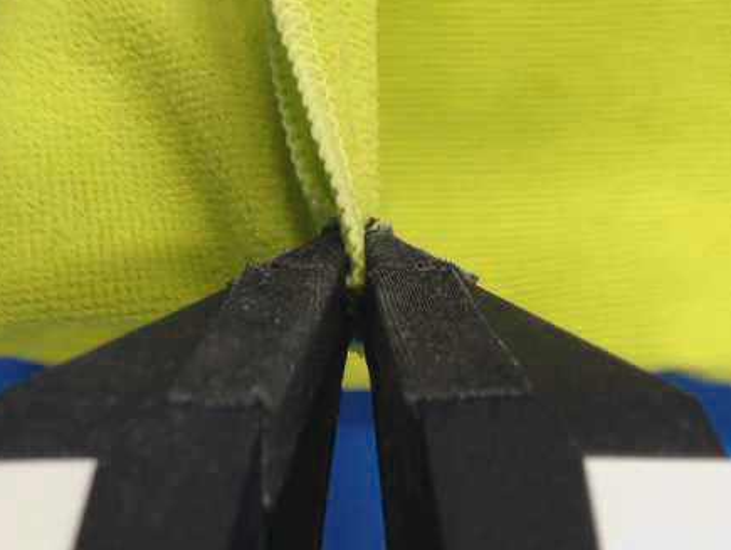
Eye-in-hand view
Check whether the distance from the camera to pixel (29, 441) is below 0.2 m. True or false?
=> true
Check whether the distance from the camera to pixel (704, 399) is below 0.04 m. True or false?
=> false
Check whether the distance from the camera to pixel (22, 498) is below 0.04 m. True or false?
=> false
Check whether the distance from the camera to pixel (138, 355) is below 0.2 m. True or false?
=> true
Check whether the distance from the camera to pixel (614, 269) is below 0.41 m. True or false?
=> true
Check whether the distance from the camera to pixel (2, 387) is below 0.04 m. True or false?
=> false
